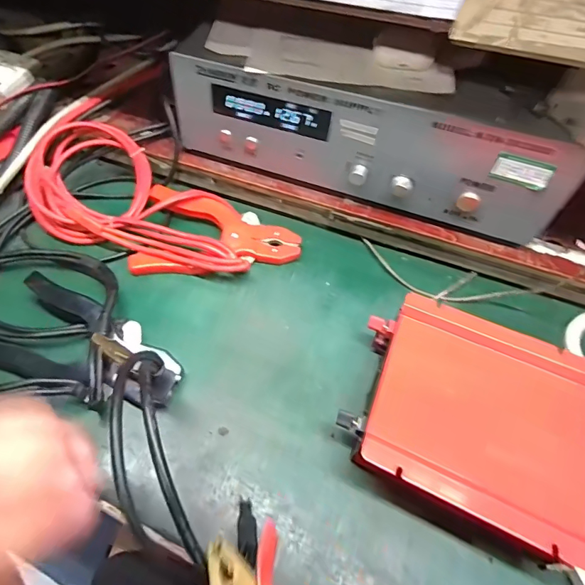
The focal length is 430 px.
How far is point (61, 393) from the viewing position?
395 mm

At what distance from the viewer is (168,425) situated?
0.433 meters

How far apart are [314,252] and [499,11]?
0.315 meters

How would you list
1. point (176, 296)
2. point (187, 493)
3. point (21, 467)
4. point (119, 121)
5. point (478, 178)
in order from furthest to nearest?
point (119, 121)
point (176, 296)
point (478, 178)
point (187, 493)
point (21, 467)

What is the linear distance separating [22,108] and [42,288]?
31.6 cm

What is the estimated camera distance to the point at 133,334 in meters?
0.450

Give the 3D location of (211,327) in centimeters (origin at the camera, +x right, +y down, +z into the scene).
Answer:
(-9.5, 3.5, 49.3)

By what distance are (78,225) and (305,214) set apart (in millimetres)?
302

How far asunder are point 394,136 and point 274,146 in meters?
0.139

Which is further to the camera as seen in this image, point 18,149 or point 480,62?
point 18,149

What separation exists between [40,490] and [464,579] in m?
0.345

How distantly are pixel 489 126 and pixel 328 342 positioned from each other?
27.0cm

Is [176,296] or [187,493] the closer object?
[187,493]

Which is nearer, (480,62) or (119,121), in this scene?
(480,62)

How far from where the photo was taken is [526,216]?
470 mm

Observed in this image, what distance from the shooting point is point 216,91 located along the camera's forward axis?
46.7 cm

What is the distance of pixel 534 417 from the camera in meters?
0.400

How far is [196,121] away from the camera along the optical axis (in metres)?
0.510

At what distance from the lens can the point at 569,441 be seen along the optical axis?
390mm

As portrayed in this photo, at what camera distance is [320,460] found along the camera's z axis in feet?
1.417

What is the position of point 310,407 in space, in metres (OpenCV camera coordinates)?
(0.013, 0.108, 0.456)

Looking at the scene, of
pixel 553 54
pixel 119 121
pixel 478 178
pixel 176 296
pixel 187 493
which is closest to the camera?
pixel 553 54

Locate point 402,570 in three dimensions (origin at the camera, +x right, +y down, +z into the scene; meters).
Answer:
(0.082, 0.215, 0.396)
